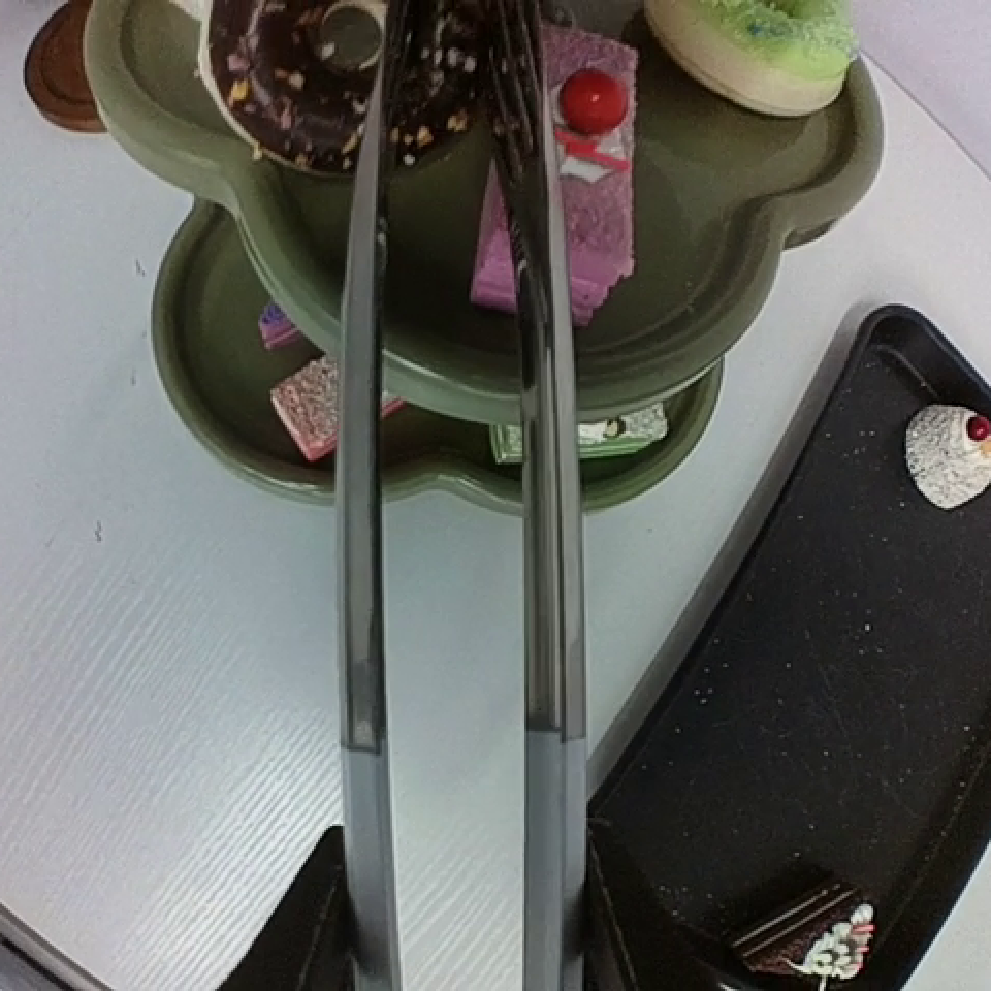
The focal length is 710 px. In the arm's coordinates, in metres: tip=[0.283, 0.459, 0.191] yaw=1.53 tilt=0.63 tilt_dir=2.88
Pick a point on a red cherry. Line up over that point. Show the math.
Red cherry: at (593, 100)
Going straight down, the gripper lands at: (470, 858)
Offset right in the image: about 0.028 m
Offset up in the image: about 0.132 m
Image right, in the arm's axes = (cos(yaw), sin(yaw)) = (cos(1.53), sin(1.53)) = (0.041, 0.999)
Image up, in the arm's axes = (-sin(yaw), cos(yaw)) = (-0.999, 0.041)
Move = offset right * image right + offset up * image up = 0.028 * (0.041, 0.999) + 0.132 * (-0.999, 0.041) = (-0.131, 0.033) m
Goal = tip + move = (0.283, 0.459) + (-0.131, 0.033) = (0.152, 0.492) m
Length of the move = sqrt((-0.131)^2 + 0.033^2) = 0.135 m
Already lined up (within 0.02 m)? 0.135 >= 0.02, so no
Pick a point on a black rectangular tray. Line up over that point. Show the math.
Black rectangular tray: at (820, 705)
Going straight down, the gripper lands at: (470, 858)
Offset right in the image: about 0.203 m
Offset up in the image: about -0.020 m, ignoring height (the point only appears above the landing spot because of the viewpoint)
Image right, in the arm's axes = (cos(yaw), sin(yaw)) = (cos(1.53), sin(1.53)) = (0.041, 0.999)
Image up, in the arm's axes = (-sin(yaw), cos(yaw)) = (-0.999, 0.041)
Move = offset right * image right + offset up * image up = 0.203 * (0.041, 0.999) + (-0.020) * (-0.999, 0.041) = (0.028, 0.202) m
Goal = tip + move = (0.283, 0.459) + (0.028, 0.202) = (0.311, 0.661) m
Length of the move = sqrt(0.028^2 + 0.202^2) = 0.204 m
Already lined up (within 0.02 m)? 0.204 >= 0.02, so no
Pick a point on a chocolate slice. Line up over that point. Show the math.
Chocolate slice: at (800, 940)
Going straight down, the gripper lands at: (470, 858)
Offset right in the image: about 0.178 m
Offset up in the image: about -0.130 m
Image right, in the arm's axes = (cos(yaw), sin(yaw)) = (cos(1.53), sin(1.53)) = (0.041, 0.999)
Image up, in the arm's axes = (-sin(yaw), cos(yaw)) = (-0.999, 0.041)
Move = offset right * image right + offset up * image up = 0.178 * (0.041, 0.999) + (-0.130) * (-0.999, 0.041) = (0.137, 0.172) m
Goal = tip + move = (0.283, 0.459) + (0.137, 0.172) = (0.420, 0.631) m
Length of the move = sqrt(0.137^2 + 0.172^2) = 0.220 m
Already lined up (within 0.02 m)? 0.220 >= 0.02, so no
